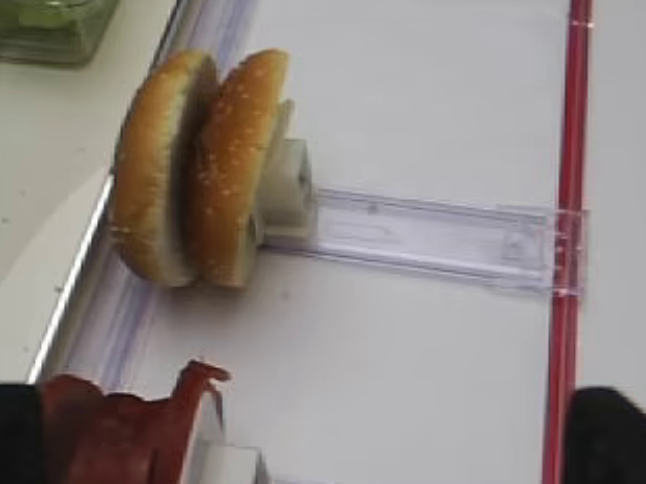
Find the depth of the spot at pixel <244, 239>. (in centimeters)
About 35.5 centimeters
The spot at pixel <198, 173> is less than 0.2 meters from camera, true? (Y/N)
N
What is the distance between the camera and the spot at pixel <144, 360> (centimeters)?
About 38.7 centimeters
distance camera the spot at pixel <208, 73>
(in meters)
About 0.369 meters
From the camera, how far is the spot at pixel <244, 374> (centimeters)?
About 38.2 centimeters
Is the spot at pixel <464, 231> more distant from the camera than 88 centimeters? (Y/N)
N
